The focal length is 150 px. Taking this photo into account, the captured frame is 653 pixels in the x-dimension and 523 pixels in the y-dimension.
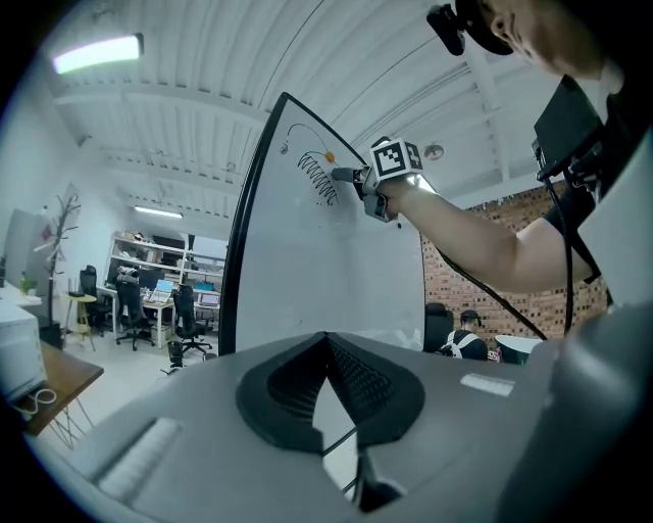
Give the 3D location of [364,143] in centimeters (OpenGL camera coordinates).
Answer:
(46.0, 140.8, -160.0)

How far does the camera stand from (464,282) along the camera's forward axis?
1849 millimetres

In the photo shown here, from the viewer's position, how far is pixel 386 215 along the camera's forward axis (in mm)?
318

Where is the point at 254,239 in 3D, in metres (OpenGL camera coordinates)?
(-0.108, 0.029, -0.216)

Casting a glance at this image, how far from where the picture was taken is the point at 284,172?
0.26 metres

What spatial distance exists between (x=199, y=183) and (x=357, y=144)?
2610 mm

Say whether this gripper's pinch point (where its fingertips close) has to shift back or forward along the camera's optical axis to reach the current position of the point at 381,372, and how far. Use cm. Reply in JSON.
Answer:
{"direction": "back", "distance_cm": 5.5}

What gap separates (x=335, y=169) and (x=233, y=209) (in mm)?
3490

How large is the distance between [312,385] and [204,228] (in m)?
4.10

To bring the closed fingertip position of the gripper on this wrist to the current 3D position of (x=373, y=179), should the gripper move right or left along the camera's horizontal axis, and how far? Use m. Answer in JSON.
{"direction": "right", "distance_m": 0.084}

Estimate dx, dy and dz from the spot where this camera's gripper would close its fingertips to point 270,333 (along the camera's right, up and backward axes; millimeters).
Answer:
(-94, -61, -105)

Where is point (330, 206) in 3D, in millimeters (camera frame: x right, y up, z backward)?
(7, 122, -351)

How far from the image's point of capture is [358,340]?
92mm

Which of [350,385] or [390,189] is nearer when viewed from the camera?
[350,385]

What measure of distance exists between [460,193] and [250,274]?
3.23 meters

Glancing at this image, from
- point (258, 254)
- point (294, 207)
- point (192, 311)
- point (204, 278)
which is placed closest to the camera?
point (258, 254)

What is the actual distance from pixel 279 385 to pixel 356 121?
2.02 metres

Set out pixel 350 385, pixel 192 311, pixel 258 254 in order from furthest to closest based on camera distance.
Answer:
1. pixel 192 311
2. pixel 258 254
3. pixel 350 385

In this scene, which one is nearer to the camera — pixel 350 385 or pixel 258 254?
pixel 350 385

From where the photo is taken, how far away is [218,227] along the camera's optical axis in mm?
3174

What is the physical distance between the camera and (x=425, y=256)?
7.974 feet

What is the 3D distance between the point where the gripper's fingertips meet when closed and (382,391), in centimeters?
6.1

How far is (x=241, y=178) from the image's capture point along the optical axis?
2.17 meters

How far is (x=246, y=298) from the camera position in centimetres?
19.6

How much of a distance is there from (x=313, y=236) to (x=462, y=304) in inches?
103.34

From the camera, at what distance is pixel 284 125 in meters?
0.27

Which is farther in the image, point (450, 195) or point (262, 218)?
point (450, 195)
